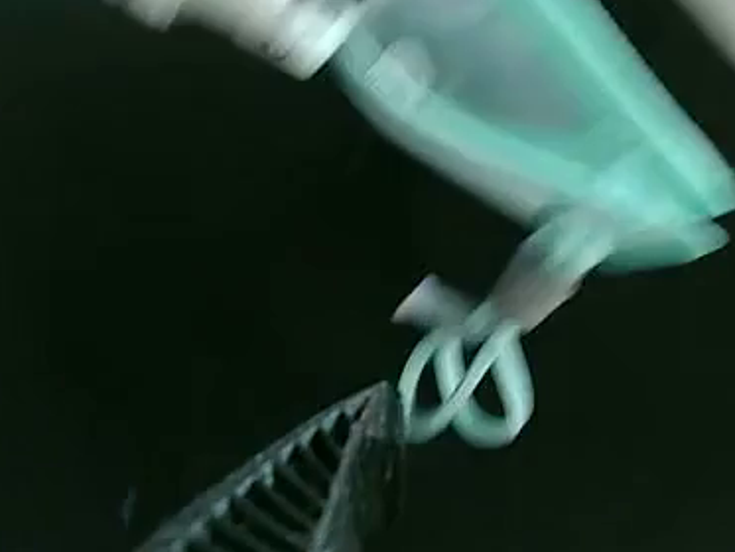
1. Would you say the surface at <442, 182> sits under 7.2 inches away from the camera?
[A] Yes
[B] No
[B] No
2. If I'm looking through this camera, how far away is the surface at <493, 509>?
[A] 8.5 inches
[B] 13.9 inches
[B] 13.9 inches
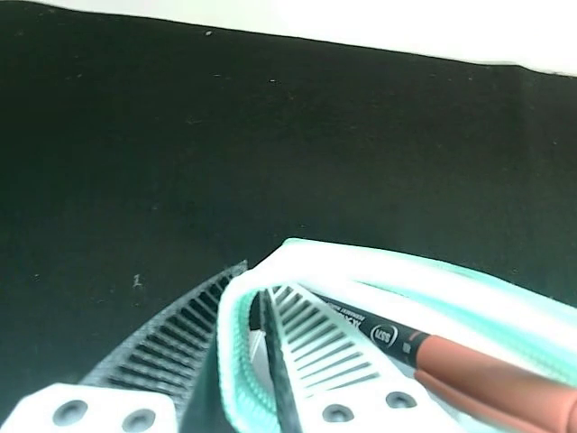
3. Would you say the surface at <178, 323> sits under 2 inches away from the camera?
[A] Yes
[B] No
[B] No
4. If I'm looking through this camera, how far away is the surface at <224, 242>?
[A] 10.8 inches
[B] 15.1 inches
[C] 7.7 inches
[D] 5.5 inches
[A] 10.8 inches
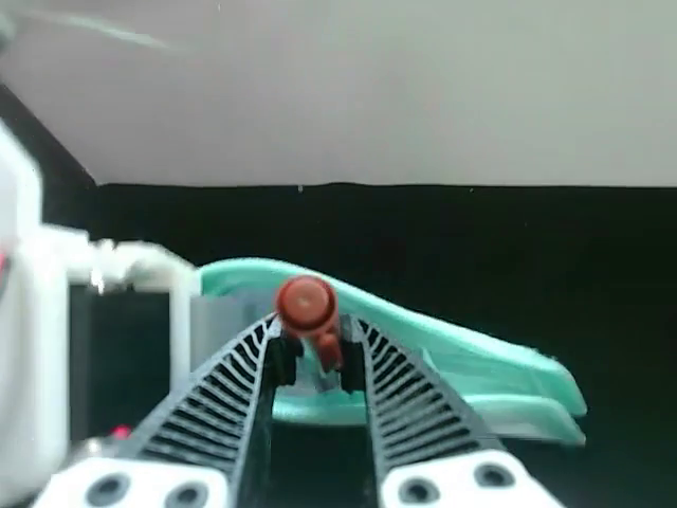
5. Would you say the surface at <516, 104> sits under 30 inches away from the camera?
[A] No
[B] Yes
[B] Yes
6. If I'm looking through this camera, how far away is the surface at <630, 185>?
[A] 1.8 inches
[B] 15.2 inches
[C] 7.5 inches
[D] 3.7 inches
[B] 15.2 inches
